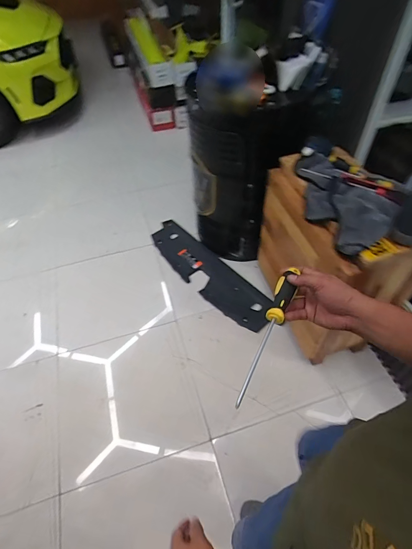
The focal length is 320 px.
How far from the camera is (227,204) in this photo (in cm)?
166.7

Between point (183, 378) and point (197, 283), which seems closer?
point (183, 378)

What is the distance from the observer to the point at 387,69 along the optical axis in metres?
1.16

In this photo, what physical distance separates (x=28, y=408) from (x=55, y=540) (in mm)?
526

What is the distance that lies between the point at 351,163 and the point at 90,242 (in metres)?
1.94

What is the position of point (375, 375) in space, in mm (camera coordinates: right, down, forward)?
(784, 467, 1463)

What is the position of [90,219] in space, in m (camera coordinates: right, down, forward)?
(-0.872, -0.415, 2.415)

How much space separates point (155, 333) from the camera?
1.61 meters

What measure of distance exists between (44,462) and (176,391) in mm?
592

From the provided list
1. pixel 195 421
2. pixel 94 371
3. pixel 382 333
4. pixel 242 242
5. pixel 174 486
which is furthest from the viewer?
pixel 242 242

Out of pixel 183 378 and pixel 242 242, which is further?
pixel 242 242

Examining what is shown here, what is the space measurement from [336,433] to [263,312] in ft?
2.73

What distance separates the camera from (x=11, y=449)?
1343mm

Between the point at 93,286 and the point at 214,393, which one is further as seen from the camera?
the point at 93,286

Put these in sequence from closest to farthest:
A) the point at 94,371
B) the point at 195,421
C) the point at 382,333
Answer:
the point at 382,333 < the point at 195,421 < the point at 94,371

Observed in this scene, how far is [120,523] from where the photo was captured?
115.2cm

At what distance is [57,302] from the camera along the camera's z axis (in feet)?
6.58

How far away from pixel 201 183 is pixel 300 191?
618 millimetres

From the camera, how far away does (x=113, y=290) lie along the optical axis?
78.45 inches

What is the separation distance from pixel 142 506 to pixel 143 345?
0.64 meters

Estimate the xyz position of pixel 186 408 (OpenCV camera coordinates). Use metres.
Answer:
(-0.086, 0.607, 1.438)

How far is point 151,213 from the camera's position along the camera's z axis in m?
2.27

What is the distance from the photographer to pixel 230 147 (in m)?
1.37
